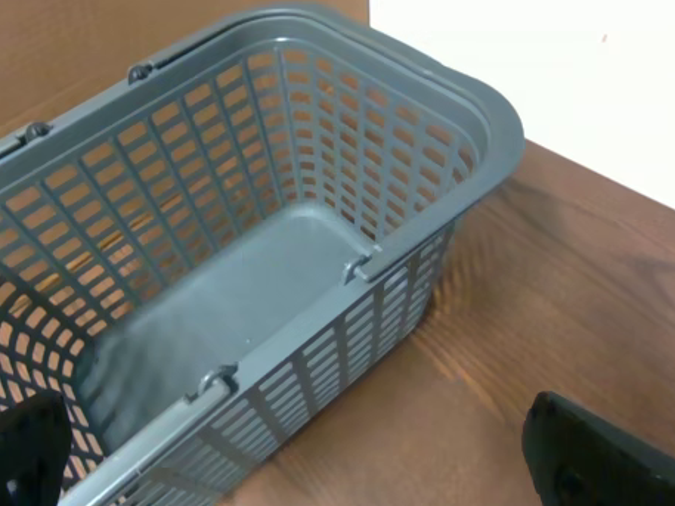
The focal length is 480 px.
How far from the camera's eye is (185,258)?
1.793ft

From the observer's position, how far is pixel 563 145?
67.0cm

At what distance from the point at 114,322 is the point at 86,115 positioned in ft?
0.854

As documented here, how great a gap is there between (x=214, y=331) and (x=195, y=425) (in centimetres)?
31.8

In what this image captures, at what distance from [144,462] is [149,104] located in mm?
300

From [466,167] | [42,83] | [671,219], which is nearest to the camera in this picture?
[466,167]

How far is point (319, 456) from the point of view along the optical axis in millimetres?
475

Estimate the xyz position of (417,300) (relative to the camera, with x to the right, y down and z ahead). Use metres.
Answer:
(0.068, 0.041, 0.428)

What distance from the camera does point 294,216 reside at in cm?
62.5

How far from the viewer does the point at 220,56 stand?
16.76 inches

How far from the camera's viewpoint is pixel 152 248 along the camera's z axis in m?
0.503

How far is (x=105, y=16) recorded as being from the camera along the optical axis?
1.650 feet

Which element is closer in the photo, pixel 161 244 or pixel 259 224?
pixel 161 244

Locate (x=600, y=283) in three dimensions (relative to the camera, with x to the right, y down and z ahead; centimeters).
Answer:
(29.2, 3.5, 56.4)

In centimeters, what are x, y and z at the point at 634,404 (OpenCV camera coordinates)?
(28.3, 14.6, 48.7)

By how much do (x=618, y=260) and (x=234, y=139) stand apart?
0.454m

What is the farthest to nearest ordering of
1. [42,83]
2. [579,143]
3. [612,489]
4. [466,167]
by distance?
[579,143], [42,83], [466,167], [612,489]

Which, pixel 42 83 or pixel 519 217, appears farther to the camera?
pixel 519 217

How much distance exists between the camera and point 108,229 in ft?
1.454

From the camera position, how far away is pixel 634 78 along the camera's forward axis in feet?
1.804

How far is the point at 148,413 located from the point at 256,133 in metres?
0.321

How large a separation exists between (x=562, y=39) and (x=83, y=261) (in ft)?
1.927
